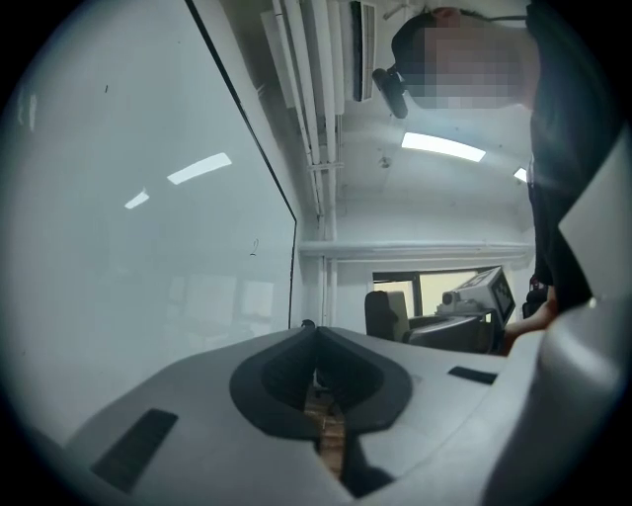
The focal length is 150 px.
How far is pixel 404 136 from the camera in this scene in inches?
47.31

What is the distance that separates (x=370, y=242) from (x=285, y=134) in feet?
5.902

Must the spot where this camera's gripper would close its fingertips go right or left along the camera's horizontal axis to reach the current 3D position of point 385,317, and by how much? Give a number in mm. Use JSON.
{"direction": "right", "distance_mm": 56}

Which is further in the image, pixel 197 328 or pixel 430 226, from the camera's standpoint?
pixel 430 226

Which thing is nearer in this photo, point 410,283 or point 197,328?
point 197,328

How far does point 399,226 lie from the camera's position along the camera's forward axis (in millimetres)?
2467

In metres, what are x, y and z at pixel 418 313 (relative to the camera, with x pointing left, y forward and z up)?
(-1.926, 2.401, -1.158)

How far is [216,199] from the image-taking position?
24.8 cm

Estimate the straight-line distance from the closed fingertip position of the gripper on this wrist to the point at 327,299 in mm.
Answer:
2253

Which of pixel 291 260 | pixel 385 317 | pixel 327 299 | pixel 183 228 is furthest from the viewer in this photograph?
pixel 327 299

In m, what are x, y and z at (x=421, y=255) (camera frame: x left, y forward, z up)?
(-1.804, 2.274, -0.042)

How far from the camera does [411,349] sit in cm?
6.2

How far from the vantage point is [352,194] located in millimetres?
2684

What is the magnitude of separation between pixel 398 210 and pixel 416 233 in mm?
566

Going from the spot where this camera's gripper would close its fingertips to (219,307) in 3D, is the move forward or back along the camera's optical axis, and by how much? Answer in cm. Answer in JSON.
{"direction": "forward", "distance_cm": 13.9}

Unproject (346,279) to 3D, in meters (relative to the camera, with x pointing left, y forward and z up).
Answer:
(-0.486, 2.431, -0.437)

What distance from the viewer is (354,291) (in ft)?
7.760

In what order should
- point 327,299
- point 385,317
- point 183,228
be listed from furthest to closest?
point 327,299
point 183,228
point 385,317

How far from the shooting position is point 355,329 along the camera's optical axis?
7.092 ft

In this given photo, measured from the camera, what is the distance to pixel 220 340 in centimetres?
23.6

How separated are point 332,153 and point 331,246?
1.197 m

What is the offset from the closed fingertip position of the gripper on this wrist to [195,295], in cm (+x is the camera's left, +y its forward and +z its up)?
(20.3, 8.5, -1.6)

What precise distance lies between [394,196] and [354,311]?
2.327m

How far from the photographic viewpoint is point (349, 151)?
193.8cm

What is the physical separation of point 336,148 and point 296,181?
0.714 meters

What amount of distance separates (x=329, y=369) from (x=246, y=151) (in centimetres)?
46.9

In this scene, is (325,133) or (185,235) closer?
(185,235)
